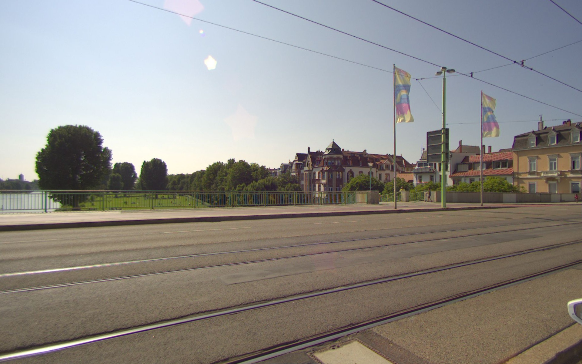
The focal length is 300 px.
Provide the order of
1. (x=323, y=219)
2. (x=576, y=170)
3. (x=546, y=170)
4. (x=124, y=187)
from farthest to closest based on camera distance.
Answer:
1. (x=546, y=170)
2. (x=576, y=170)
3. (x=124, y=187)
4. (x=323, y=219)

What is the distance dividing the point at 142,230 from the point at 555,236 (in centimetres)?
1287

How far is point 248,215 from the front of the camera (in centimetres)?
1506

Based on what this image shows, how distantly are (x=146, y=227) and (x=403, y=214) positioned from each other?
12.8 m

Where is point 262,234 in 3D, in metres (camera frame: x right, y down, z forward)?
(-0.94, 1.48, 9.07)

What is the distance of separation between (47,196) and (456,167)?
6697cm

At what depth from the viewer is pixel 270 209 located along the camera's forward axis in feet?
55.7

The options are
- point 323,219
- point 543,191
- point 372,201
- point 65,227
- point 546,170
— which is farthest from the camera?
point 546,170

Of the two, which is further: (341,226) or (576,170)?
(576,170)

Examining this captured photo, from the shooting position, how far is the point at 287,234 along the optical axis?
27.9 feet

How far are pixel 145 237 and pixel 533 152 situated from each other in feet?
196

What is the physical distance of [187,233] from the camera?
9.07 meters

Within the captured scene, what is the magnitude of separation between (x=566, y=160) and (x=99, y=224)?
5911cm

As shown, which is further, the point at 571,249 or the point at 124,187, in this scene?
the point at 124,187

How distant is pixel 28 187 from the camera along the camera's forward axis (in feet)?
48.5

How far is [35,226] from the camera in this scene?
10.8 meters

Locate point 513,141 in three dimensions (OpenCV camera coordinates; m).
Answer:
(38.24, -7.11, 51.92)

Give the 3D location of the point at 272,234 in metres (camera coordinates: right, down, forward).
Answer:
(-0.59, 1.36, 8.43)

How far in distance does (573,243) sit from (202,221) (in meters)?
12.0

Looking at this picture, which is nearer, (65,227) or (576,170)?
(65,227)

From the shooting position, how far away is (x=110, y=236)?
8515mm

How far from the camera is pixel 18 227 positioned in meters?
10.6

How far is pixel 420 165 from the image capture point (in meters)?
68.8
